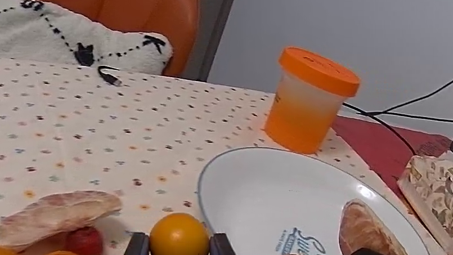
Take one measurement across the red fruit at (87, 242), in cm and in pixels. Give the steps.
Physical size: about 2.3 cm
Edge pixels: (64, 242), (102, 242)
Size in pixels = 102 - 64 = 38 px
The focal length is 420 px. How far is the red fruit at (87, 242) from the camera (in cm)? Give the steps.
Depth = focal length * physical size / size in pixels = 420 * 2.3 / 38 = 25.4 cm
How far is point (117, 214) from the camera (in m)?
0.300
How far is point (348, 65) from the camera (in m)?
1.180
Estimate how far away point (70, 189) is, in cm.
30.6
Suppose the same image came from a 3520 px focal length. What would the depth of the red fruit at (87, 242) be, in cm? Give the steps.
Depth = focal length * physical size / size in pixels = 3520 * 2.3 / 38 = 213.1 cm
